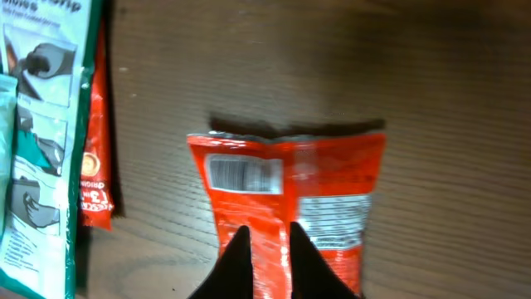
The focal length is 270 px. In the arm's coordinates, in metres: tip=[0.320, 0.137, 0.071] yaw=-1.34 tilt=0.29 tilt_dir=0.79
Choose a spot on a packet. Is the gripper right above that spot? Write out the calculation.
Packet: at (299, 178)
Going straight down, the gripper lands at: (281, 184)
Gap right in the image: about 0.010 m
Gap up in the image: about 0.004 m
Image right, in the arm's axes = (cos(yaw), sin(yaw)) = (cos(-1.34), sin(-1.34)) = (0.229, -0.973)
Image up, in the arm's axes = (-sin(yaw), cos(yaw)) = (0.973, 0.229)
Move = gap right * image right + gap up * image up = 0.010 * (0.229, -0.973) + 0.004 * (0.973, 0.229) = (0.006, -0.009) m
Goal = tip + move = (0.320, 0.137) + (0.006, -0.009) = (0.326, 0.128) m
Length of the move = sqrt(0.006^2 + (-0.009)^2) = 0.011 m
Lined up (within 0.02 m)? 0.011 < 0.02, so yes
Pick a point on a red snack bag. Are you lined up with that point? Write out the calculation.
Red snack bag: at (96, 200)
Going straight down, the gripper lands at: (281, 184)
Gap right in the image: about -0.131 m
Gap up in the image: about -0.020 m
Image right, in the arm's axes = (cos(yaw), sin(yaw)) = (cos(-1.34), sin(-1.34)) = (0.229, -0.973)
Image up, in the arm's axes = (-sin(yaw), cos(yaw)) = (0.973, 0.229)
Move = gap right * image right + gap up * image up = -0.131 * (0.229, -0.973) + (-0.020) * (0.973, 0.229) = (-0.049, 0.123) m
Goal = tip + move = (0.320, 0.137) + (-0.049, 0.123) = (0.271, 0.260) m
Length of the move = sqrt((-0.049)^2 + 0.123^2) = 0.132 m
Lined up (within 0.02 m)? 0.132 >= 0.02, so no
